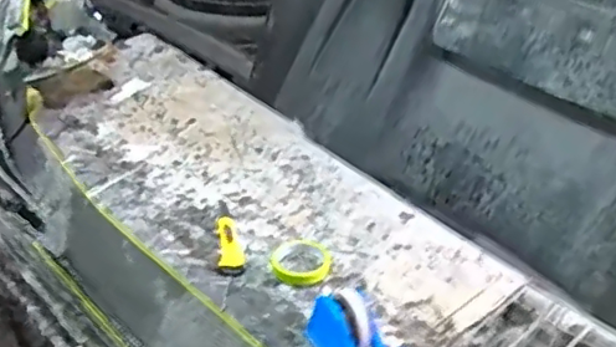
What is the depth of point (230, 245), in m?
1.183
